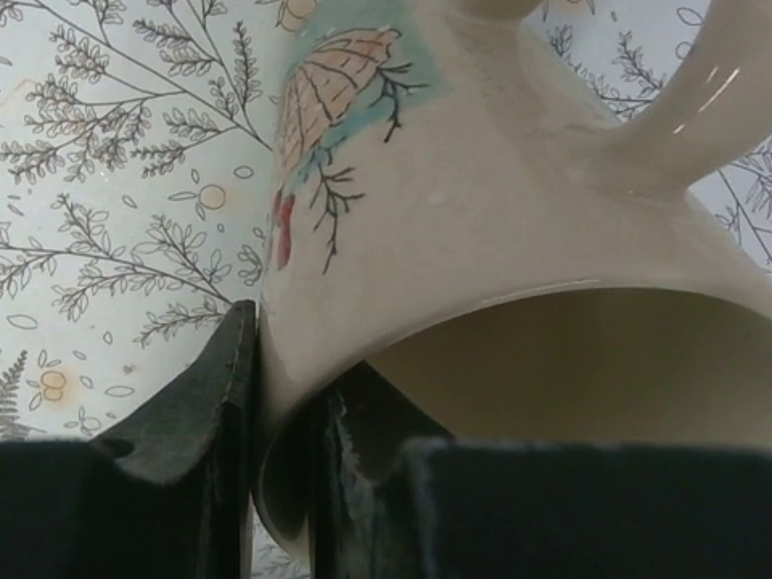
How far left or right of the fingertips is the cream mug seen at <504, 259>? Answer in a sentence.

The arm's lateral step to align the jaws with the cream mug seen at <504, 259> is 1.1 inches to the right.

